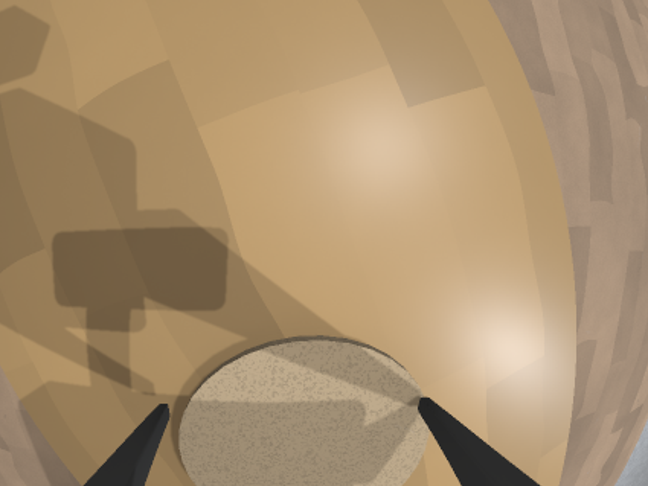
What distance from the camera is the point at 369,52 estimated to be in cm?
9.8

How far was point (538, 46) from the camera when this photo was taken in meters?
0.107

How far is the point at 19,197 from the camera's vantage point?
0.279ft

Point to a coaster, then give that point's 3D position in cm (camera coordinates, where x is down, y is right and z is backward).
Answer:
[304,431], at (6.5, -0.5, -10.6)

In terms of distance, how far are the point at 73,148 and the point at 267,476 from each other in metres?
0.137

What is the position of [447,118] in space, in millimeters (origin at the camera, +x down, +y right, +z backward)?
(-41, 42, -104)

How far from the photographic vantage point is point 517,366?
12.1cm

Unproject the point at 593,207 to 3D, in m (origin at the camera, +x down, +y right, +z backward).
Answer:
(-0.018, 0.120, -0.119)

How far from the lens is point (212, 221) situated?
97 mm

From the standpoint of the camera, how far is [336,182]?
0.333 ft

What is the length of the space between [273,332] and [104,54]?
0.109m

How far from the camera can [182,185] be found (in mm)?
95

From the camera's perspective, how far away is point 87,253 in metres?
0.092

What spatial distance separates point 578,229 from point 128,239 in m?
0.171

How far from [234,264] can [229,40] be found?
71 mm
